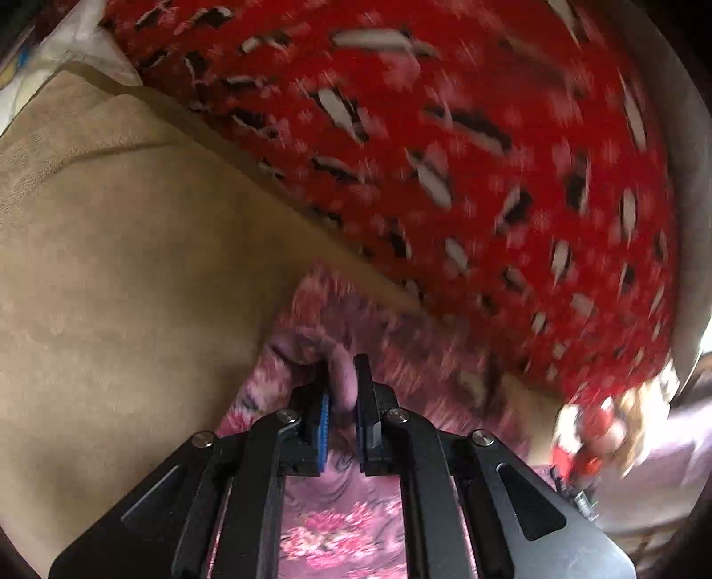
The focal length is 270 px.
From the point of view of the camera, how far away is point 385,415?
8.4 cm

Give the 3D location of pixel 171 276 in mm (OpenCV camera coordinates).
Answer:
(-103, -9, 136)

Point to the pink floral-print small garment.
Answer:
(343,530)

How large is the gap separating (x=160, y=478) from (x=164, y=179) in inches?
6.72

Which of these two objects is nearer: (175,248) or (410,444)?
(410,444)

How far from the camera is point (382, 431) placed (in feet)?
0.267

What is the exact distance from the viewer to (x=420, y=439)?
69 mm

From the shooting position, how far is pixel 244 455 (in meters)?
0.062

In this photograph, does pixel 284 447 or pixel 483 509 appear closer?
pixel 483 509

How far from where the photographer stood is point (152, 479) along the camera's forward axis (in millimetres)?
48

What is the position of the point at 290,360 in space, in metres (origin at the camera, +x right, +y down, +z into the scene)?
(-0.030, 0.036, 0.141)

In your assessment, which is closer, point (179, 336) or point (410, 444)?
point (410, 444)

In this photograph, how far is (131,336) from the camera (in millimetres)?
115

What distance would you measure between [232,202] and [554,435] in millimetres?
657

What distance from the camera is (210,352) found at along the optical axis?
0.140 metres

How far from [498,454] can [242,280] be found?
0.158 m

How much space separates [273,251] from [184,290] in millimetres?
64

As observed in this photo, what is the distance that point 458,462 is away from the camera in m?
0.068
